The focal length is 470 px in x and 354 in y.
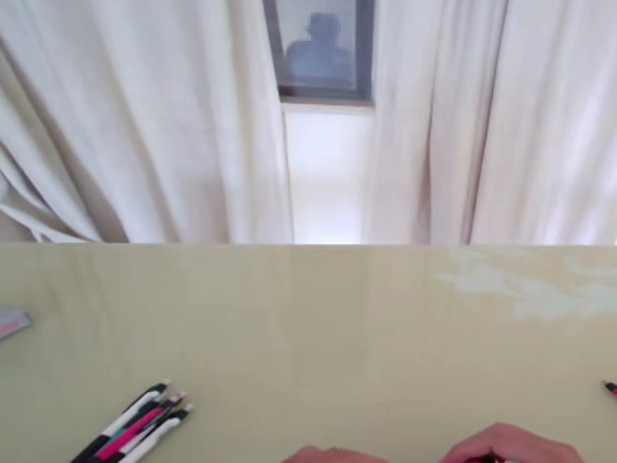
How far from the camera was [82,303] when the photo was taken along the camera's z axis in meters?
1.773

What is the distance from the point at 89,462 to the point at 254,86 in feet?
4.020

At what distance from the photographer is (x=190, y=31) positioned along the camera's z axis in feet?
4.211

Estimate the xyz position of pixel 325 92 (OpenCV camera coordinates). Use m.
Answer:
(0.071, -0.582, 1.589)

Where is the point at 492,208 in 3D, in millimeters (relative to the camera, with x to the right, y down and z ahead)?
(631, -112, 1543)

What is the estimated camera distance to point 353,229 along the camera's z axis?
5.569 ft

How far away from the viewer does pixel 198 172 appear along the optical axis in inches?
61.63

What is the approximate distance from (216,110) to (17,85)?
0.414 meters

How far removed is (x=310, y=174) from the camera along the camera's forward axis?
158.3cm

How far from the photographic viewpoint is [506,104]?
4.371ft

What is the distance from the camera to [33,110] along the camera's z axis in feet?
4.586

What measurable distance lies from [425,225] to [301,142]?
0.527m

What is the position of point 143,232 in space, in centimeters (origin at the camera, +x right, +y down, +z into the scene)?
(-46.7, 1.1, 161.6)

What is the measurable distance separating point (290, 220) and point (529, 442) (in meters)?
1.451

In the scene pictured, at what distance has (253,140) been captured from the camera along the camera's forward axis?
1.450 meters

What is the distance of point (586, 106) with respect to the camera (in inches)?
52.96
